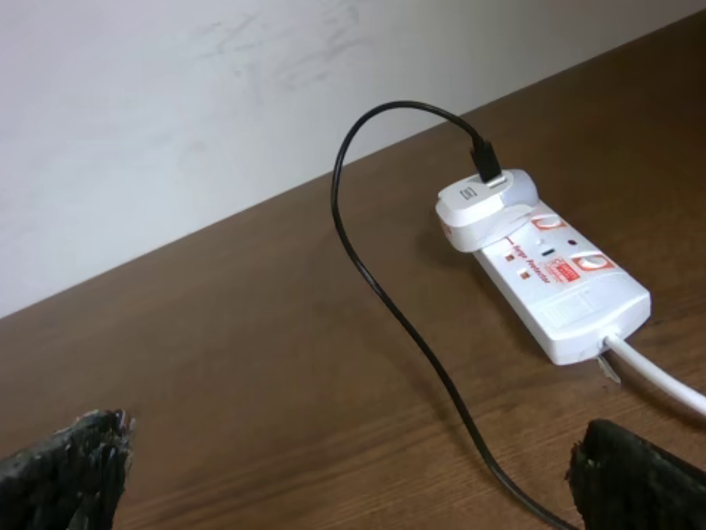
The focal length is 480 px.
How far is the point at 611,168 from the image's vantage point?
409mm

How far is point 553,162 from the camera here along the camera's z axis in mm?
451

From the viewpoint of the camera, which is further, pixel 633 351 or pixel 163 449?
pixel 163 449

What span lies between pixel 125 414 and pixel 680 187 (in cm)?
47.2

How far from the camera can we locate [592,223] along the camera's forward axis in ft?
1.194

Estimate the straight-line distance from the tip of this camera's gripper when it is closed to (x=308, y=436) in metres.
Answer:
0.225

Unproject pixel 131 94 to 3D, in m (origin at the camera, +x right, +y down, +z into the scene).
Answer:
(-0.249, -0.191, 0.534)

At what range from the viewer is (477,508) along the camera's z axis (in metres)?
0.233

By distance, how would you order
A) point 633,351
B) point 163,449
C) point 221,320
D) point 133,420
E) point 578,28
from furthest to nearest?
point 578,28 > point 221,320 > point 133,420 > point 163,449 > point 633,351

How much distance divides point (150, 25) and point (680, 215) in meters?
0.526

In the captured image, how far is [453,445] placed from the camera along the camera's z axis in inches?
10.40

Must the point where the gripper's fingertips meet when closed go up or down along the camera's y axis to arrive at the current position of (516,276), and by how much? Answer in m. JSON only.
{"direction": "up", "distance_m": 0.027}

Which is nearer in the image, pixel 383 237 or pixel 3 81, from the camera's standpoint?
pixel 383 237

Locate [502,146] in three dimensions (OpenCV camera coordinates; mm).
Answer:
(160, -127, 510)

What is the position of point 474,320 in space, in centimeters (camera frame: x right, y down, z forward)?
(8.4, 3.8, 33.1)

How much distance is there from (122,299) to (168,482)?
295mm

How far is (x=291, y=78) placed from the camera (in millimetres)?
557

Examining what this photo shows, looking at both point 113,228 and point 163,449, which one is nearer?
point 163,449

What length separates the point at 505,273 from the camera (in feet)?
1.052

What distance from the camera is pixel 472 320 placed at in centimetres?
33.1

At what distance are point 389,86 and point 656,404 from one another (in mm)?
459

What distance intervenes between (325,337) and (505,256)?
14.7cm

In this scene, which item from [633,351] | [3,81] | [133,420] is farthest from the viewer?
[3,81]

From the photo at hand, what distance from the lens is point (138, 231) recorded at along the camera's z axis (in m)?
0.617

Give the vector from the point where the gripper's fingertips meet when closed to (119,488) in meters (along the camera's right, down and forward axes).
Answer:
(-0.047, 0.010, 0.000)

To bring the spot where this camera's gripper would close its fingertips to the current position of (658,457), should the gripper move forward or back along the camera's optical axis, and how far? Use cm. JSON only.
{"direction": "back", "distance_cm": 2.1}

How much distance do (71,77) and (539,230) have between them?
0.504m
